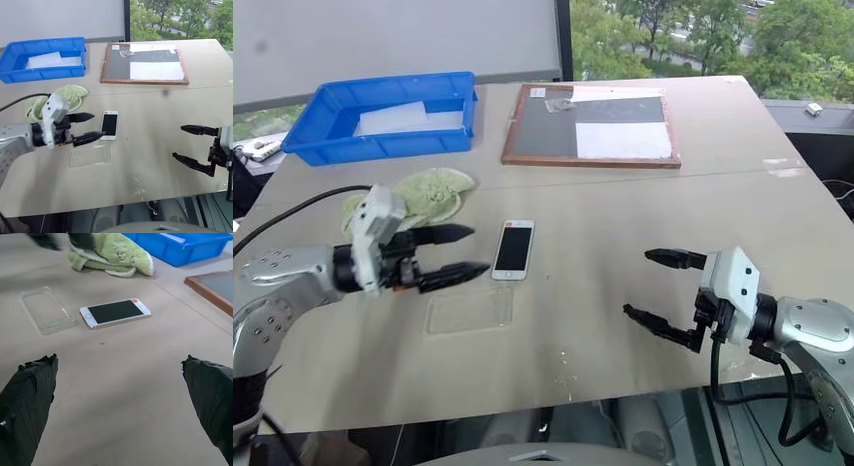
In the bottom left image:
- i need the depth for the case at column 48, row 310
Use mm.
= 318
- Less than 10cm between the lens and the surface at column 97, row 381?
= Nope.
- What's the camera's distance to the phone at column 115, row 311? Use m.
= 0.333
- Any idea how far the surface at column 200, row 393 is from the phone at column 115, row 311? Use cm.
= 26.3
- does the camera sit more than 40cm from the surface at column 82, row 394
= Nope.
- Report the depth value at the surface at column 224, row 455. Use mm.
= 72
